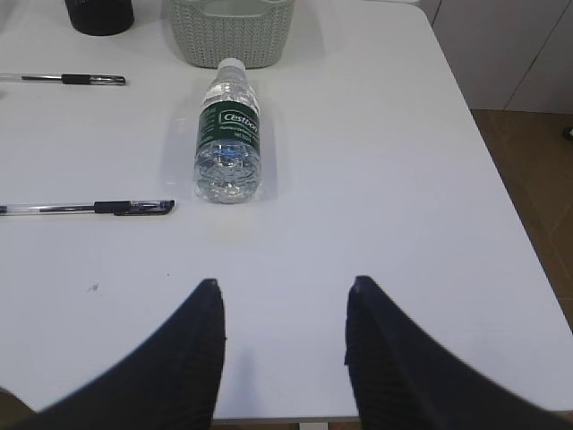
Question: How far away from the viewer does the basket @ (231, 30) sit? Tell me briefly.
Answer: Its depth is about 19.5 in.

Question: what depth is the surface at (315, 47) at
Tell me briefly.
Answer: I'd estimate 23.3 in.

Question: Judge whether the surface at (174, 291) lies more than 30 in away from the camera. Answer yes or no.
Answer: no

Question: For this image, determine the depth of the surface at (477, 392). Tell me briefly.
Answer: Looks like 2.7 in.

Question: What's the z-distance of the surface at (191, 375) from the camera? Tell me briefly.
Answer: It's about 3.2 in away.

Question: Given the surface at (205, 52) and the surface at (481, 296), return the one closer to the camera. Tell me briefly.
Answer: The surface at (481, 296), I think.

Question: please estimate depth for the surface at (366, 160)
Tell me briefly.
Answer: Maybe 18.4 in.

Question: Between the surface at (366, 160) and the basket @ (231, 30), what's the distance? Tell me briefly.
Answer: About 8.3 in apart.

